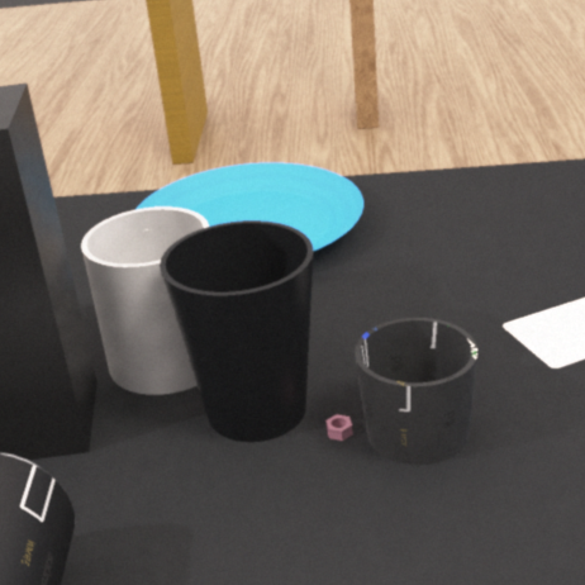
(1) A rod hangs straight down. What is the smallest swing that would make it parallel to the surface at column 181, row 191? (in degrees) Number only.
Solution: 61
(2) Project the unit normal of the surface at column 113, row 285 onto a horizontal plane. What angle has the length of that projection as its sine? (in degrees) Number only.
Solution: 90
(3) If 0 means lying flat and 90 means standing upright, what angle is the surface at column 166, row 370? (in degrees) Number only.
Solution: 90
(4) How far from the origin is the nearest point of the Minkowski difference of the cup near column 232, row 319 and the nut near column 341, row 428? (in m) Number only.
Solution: 0.016
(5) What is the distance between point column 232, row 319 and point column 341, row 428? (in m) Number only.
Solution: 0.094
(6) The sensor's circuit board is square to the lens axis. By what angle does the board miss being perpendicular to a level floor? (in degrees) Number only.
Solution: 31
